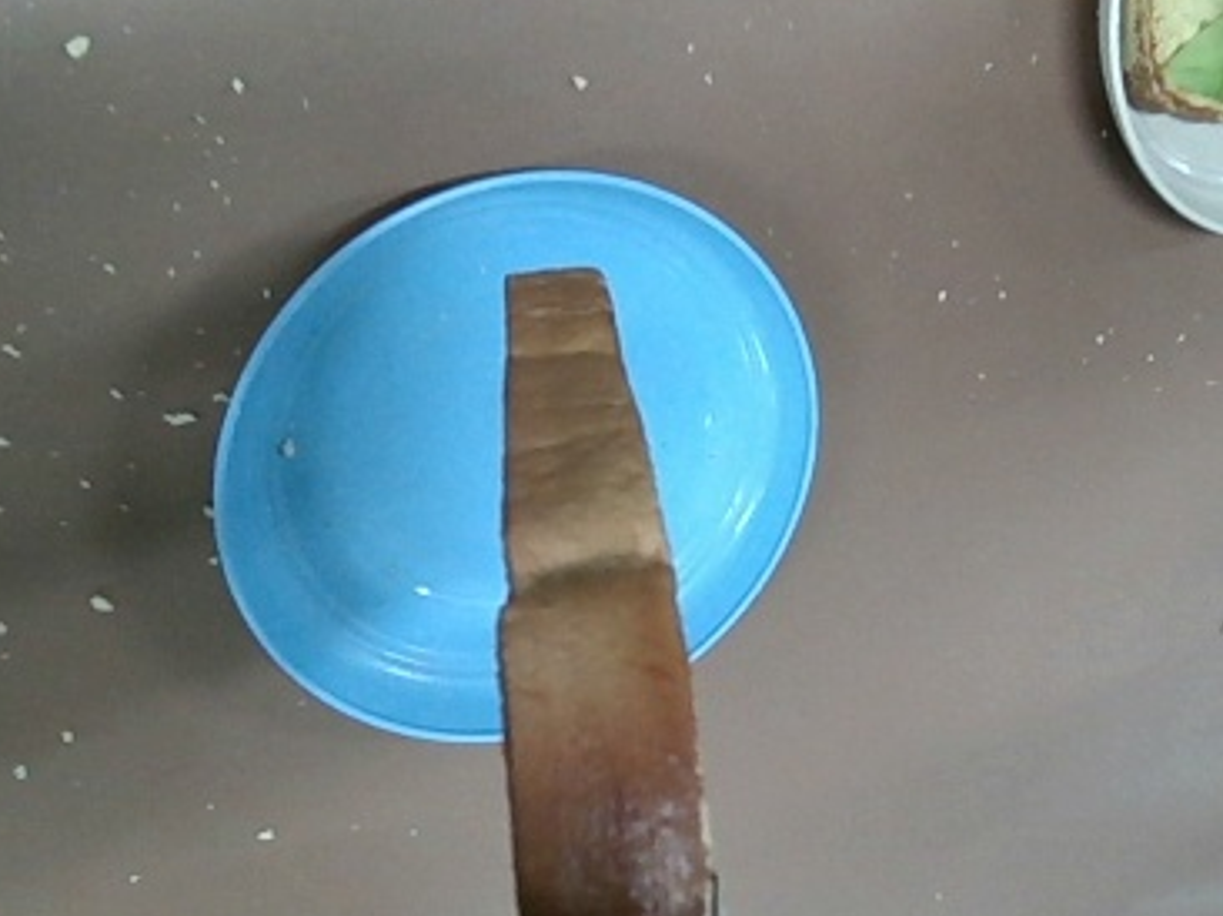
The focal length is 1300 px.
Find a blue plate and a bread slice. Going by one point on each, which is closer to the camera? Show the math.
Blue plate: pixel (355, 486), depth ~ 40.7 cm
Bread slice: pixel (609, 837), depth ~ 11.7 cm
Depths: 11.7 < 40.7
Closer to the camera: bread slice
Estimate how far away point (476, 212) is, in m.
0.380
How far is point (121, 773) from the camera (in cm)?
41.9
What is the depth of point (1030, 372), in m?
0.515
